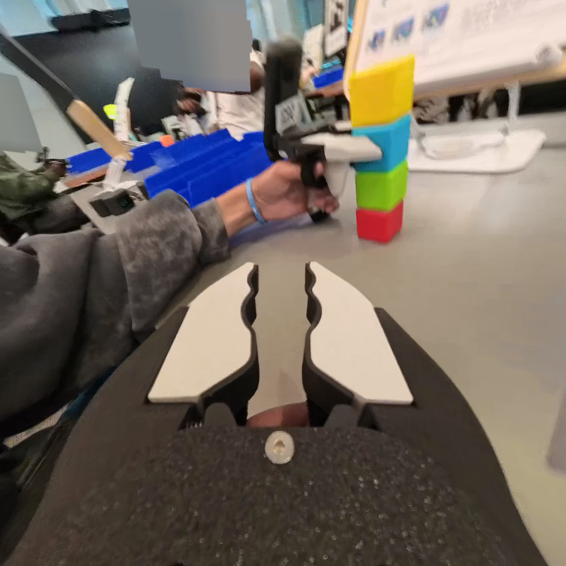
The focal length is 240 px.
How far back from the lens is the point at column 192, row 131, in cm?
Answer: 131.7
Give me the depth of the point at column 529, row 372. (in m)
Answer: 0.156
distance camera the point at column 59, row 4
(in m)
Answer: 3.201
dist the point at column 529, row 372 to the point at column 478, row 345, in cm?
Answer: 2.9
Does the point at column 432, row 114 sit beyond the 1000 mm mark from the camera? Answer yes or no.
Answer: yes
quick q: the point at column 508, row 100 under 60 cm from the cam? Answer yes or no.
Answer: no
